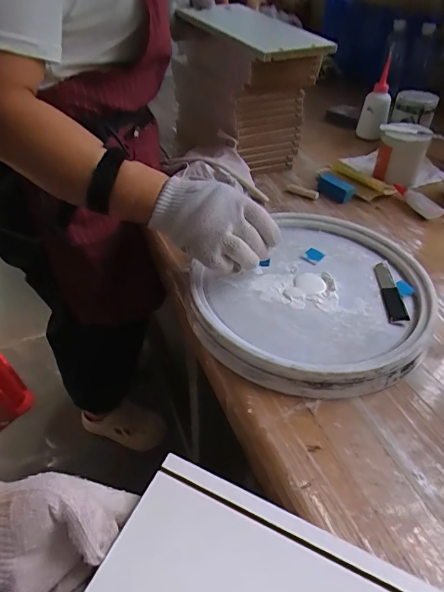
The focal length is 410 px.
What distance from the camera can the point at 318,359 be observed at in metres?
0.414

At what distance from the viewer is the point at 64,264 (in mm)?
733

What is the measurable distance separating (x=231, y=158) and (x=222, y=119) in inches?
17.39

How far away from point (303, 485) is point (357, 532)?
0.052 meters

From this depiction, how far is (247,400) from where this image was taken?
0.407m

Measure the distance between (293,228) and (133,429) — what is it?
79.4 centimetres

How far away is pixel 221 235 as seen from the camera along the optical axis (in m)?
0.432

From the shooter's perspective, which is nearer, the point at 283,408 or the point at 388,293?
the point at 283,408

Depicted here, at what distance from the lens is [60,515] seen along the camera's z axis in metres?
0.276

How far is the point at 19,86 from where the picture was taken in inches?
16.08

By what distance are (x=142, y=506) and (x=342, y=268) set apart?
0.377m

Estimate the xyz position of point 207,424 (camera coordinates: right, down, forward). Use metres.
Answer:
(-0.025, 0.222, 0.698)

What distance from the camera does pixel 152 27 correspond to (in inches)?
19.32

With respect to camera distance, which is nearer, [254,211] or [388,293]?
[254,211]

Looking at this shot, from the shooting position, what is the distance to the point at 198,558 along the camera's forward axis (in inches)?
11.20

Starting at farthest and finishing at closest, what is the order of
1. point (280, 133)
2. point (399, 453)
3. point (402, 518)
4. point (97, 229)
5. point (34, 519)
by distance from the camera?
point (280, 133)
point (97, 229)
point (399, 453)
point (402, 518)
point (34, 519)

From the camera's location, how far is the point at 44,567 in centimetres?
28.2

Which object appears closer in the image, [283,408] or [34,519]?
[34,519]

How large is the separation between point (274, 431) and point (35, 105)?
403 millimetres

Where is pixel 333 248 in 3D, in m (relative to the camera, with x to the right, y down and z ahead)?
(0.159, -0.068, 0.576)

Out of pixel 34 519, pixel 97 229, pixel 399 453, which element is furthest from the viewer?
pixel 97 229

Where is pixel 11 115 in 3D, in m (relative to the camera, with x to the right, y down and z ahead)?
(-0.220, -0.189, 0.425)

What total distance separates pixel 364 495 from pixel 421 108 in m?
0.780
